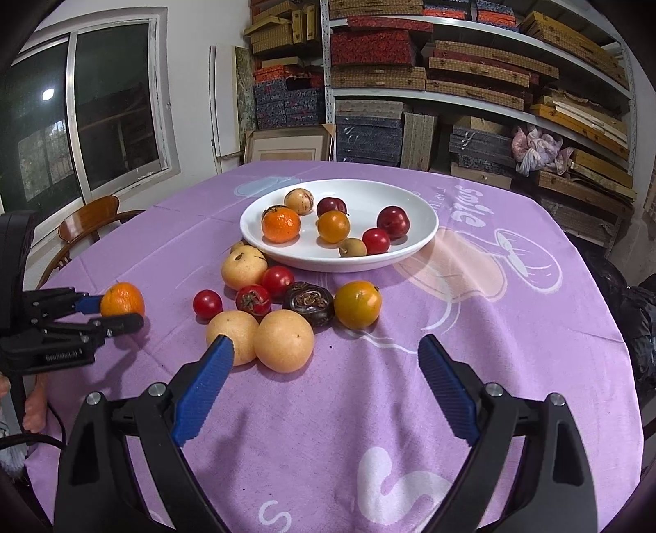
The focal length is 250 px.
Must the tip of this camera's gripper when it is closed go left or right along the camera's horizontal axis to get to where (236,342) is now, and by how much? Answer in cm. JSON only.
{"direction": "left", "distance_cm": 6.4}

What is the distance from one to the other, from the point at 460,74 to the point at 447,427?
1.42 m

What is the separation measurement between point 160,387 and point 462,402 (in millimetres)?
103

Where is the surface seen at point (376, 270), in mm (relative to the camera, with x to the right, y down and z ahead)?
(55, 1, 268)

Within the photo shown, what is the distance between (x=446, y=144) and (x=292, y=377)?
1482mm

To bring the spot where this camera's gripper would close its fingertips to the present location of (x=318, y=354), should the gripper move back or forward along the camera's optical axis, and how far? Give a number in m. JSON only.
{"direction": "forward", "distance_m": 0.056}

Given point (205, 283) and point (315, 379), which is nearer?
point (315, 379)

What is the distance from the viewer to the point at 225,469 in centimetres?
10.9

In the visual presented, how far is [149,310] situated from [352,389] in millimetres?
226

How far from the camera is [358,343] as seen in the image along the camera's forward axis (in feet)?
0.63

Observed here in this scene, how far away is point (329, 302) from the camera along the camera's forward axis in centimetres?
20.5

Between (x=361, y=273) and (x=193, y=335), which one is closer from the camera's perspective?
(x=193, y=335)

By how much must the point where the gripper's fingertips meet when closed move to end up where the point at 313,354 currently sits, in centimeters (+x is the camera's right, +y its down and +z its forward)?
(-1.0, 2.8, 5.6)

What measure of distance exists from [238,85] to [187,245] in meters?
1.61

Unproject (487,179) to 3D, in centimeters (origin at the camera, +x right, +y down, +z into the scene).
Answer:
(84.7, -47.6, 105.8)

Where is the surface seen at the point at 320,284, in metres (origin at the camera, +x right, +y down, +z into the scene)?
(-0.005, 0.014, 0.252)

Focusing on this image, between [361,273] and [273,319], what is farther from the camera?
[361,273]

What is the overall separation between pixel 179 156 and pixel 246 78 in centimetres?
74.6

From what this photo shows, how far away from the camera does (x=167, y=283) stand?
0.26 metres

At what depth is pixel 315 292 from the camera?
212 mm

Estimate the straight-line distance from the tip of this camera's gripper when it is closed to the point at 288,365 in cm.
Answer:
4.7

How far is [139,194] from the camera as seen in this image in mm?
1040

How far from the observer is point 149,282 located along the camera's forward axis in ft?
0.87

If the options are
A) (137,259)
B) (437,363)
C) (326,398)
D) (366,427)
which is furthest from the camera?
(137,259)

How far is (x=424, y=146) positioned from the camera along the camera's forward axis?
1.19 meters

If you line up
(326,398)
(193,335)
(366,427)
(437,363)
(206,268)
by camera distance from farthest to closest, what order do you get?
(206,268)
(193,335)
(326,398)
(366,427)
(437,363)

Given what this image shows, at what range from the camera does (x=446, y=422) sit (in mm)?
130
